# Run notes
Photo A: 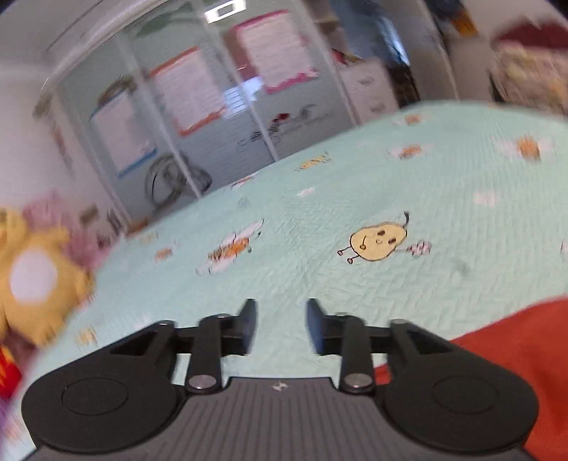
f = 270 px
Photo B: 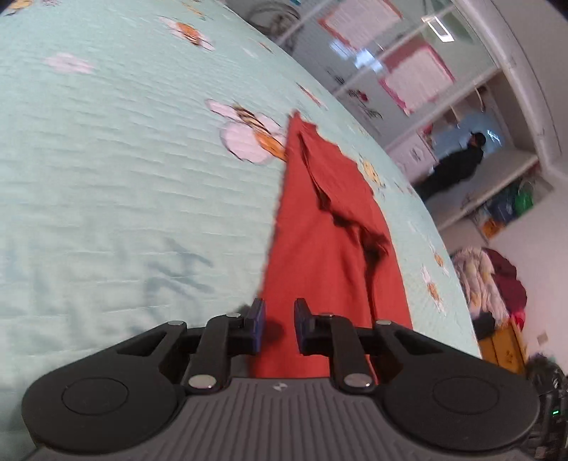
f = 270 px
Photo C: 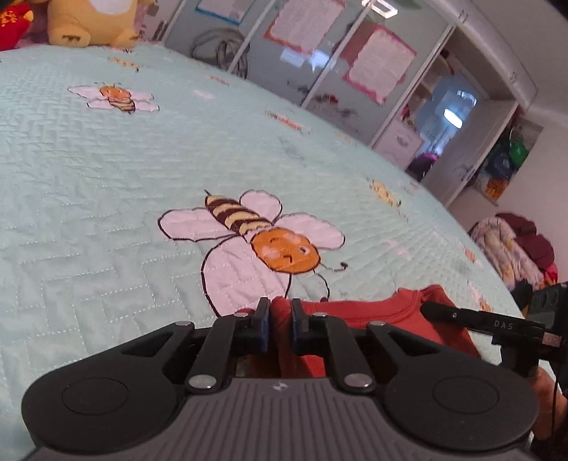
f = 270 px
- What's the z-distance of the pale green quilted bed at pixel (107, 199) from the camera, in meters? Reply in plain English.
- Estimated at 0.156 metres.
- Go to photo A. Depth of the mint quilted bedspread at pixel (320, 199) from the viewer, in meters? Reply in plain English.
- The depth is 0.592 metres.
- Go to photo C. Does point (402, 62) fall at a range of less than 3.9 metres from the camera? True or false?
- True
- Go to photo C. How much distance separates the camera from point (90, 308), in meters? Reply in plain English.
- I'd say 0.101 metres.
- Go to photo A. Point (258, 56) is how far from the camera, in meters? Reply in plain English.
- Roughly 1.580 metres from the viewpoint.
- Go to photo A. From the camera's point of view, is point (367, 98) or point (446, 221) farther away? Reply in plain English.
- It would be point (367, 98).
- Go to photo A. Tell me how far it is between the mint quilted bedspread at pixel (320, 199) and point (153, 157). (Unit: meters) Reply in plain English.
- Roughly 1.745 metres.
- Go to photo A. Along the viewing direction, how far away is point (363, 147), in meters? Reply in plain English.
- 0.782 metres.
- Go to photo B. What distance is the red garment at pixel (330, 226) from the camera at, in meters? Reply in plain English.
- Estimated at 0.271 metres.
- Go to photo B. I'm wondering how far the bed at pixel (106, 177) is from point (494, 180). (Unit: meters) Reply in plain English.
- 2.982 metres or so.
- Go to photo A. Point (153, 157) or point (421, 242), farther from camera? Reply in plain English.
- The more distant is point (153, 157).
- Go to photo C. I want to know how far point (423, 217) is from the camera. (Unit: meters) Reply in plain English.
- Maybe 0.692 metres.
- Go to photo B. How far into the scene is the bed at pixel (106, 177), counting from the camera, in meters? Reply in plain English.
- Its depth is about 0.130 metres.
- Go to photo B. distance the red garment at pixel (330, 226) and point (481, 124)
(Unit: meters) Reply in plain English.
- Approximately 3.055 metres.
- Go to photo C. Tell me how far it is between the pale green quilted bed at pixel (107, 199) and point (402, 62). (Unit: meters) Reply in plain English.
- Estimated: 2.377 metres.
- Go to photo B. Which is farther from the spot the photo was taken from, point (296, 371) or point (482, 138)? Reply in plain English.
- Point (482, 138) is farther.
